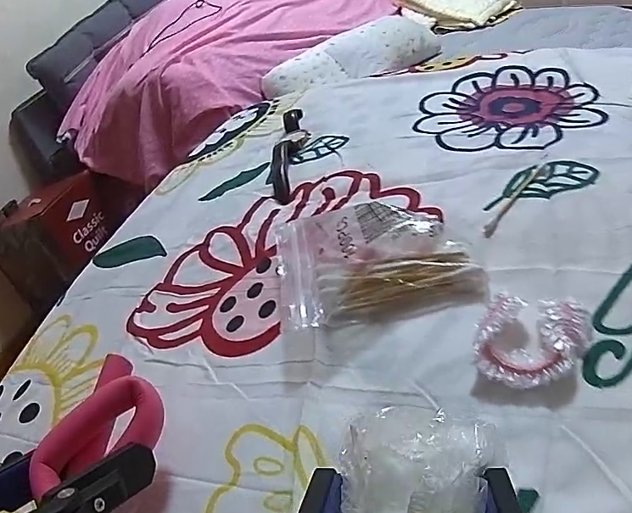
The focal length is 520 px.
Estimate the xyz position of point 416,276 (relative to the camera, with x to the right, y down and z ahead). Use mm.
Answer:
(46, 9, 239)

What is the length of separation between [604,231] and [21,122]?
2241 mm

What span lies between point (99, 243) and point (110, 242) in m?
1.442

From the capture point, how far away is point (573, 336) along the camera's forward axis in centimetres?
17.9

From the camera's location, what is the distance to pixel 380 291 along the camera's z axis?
0.241m

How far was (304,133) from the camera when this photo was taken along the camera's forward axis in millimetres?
459

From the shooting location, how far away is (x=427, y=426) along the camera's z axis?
0.388ft

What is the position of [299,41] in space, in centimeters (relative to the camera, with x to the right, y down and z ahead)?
(-8.1, -72.3, 166.3)

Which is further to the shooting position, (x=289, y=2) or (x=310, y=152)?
(x=289, y=2)

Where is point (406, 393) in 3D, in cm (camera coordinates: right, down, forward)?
(3.5, 5.4, 19.9)

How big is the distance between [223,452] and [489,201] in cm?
19.0

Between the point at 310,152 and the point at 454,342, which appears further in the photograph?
the point at 310,152

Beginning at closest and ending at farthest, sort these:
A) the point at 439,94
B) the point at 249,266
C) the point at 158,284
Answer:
the point at 249,266 → the point at 158,284 → the point at 439,94

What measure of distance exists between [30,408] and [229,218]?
19.4 cm

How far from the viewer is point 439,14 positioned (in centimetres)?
210.9

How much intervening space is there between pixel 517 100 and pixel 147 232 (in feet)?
1.045

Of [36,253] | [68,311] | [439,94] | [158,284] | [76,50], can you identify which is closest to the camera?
[158,284]

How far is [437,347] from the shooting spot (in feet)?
0.696

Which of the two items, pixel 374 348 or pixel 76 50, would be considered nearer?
pixel 374 348

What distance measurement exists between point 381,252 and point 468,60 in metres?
0.342

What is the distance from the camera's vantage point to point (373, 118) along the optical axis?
0.432 m

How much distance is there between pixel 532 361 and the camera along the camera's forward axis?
0.181m

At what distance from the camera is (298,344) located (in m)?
0.246
